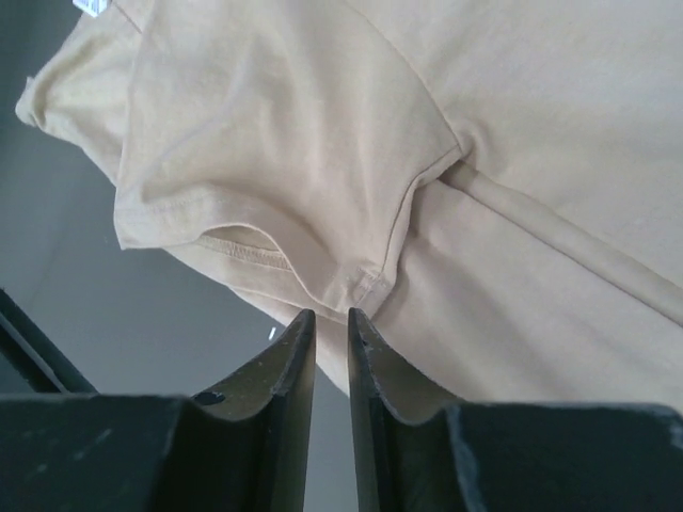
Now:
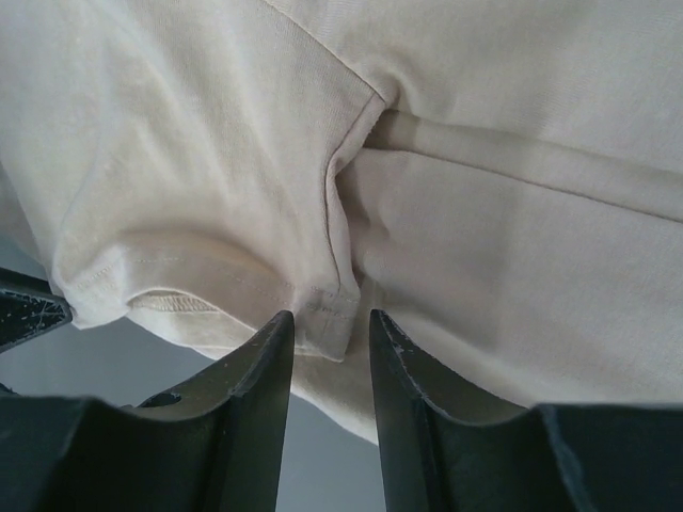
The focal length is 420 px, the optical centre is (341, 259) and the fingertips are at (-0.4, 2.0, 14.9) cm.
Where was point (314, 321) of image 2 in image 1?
[352, 292]
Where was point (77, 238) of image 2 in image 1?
[168, 171]
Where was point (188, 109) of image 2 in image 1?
[310, 107]
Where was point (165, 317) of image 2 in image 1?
[218, 257]
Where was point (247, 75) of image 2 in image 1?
[369, 100]
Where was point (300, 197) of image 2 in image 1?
[379, 197]
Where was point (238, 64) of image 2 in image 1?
[365, 91]
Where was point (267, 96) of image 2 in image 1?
[380, 120]
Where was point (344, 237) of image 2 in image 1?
[402, 235]
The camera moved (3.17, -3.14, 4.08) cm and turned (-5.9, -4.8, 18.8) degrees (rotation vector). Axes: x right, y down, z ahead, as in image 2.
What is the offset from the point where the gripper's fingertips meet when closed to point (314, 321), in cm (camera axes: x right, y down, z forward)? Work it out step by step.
Match in image 1: (352, 292)
Lens distortion: small
Without the rotation = (352, 292) rotated by (5.9, 4.8, -18.8) degrees = (390, 238)
Parallax in y = 238 − 321 = -83 px
Pixels from centre = 238 − 259 = -21 px
Depth = (focal length × move down − pixels from centre × move ahead) ÷ parallax = (420 × (-3.14) − (-21) × 4.08) ÷ (-83) = (-1318.8 − (-85.68)) ÷ (-83) = -1233.12 ÷ (-83) = 14.9 cm
Right of the camera = (x − centre x) × depth ÷ focal length = (314 − 341) × 14.9 ÷ 420 = -1.0 cm
Down from the camera = (y − centre y) × depth ÷ focal length = (321 − 259) × 14.9 ÷ 420 = 2.2 cm
Offset = (right, down, depth) − fingertips = (-1.0, 2.2, 14.9) − (-0.4, 2.0, 14.9) = (-0.6, 0.2, 0.0) cm
Between the fingers? yes
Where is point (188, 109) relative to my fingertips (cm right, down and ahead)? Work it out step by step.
Match in image 1: (310, 107)
Lens distortion: small
Without the rotation = (310, 107) rotated by (5.9, 4.8, -18.8) degrees = (288, 71)
Parallax in x = 288 − 188 = 100 px
Pixels from centre = 288 − 341 = -53 px
Depth = (focal length × move right − pixels from centre × move ahead) ÷ parallax = (420 × 3.17 − (-53) × 4.08) ÷ 100 = (1331.4 − (-216.24)) ÷ 100 = 1547.64 ÷ 100 = 15.5 cm
Right of the camera = (x − centre x) × depth ÷ focal length = (188 − 341) × 15.5 ÷ 420 = -5.6 cm
Down from the camera = (y − centre y) × depth ÷ focal length = (109 − 259) × 15.5 ÷ 420 = -5.5 cm
Offset = (right, down, depth) − fingertips = (-5.6, -5.5, 15.5) − (-0.4, 2.0, 14.9) = (-5.2, -7.5, 0.6) cm
Between the fingers? no
